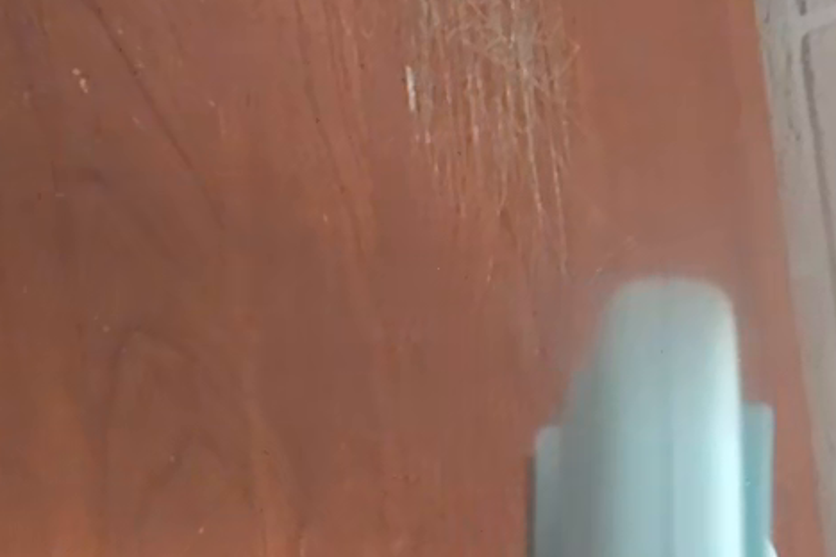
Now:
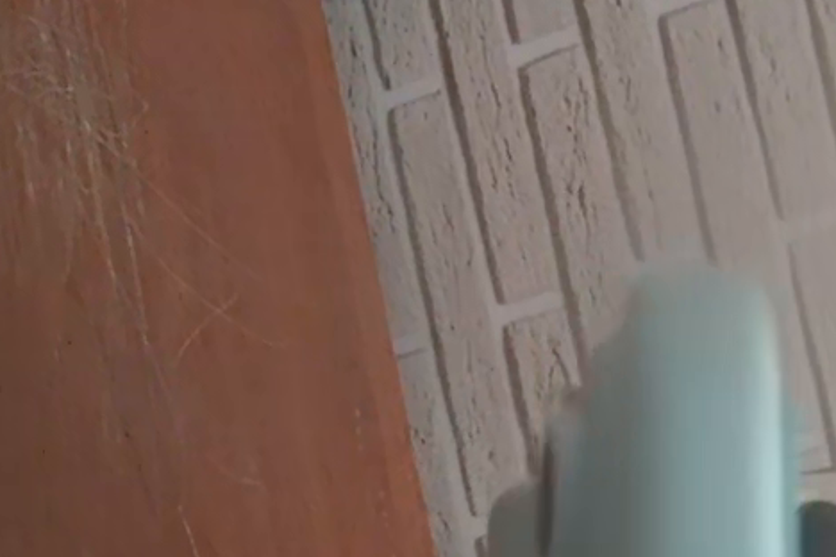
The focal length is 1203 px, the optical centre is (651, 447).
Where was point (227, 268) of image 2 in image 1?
[640, 198]
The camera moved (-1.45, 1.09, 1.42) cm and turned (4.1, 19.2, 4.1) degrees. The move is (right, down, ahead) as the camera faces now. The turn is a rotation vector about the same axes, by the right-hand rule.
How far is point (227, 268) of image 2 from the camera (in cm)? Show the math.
In image 1: (640, 198)
Lens distortion: small, but non-square pixels can throw off triangulation
Depth ≈ 53.3 cm
